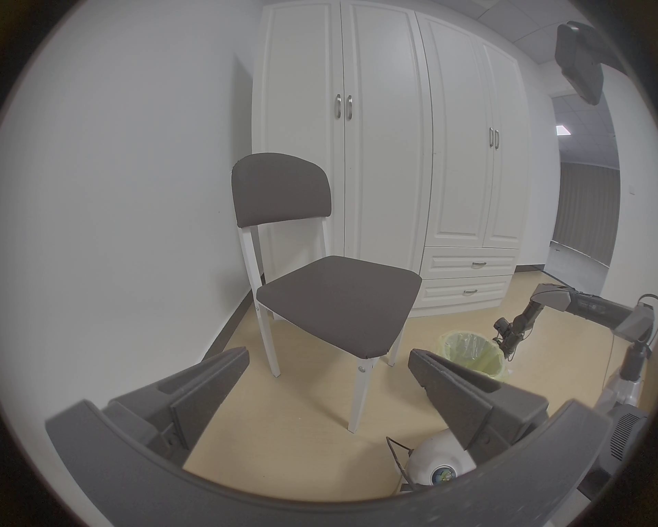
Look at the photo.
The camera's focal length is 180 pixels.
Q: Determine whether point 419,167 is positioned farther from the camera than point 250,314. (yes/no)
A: No.
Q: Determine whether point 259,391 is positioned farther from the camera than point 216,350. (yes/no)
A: No.
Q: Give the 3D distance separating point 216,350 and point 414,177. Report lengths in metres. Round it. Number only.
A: 1.20
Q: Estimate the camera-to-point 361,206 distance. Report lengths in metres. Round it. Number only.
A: 0.75
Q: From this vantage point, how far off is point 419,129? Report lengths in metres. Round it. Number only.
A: 0.61
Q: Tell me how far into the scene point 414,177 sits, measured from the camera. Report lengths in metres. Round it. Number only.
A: 0.69
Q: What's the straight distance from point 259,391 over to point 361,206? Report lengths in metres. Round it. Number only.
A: 0.87
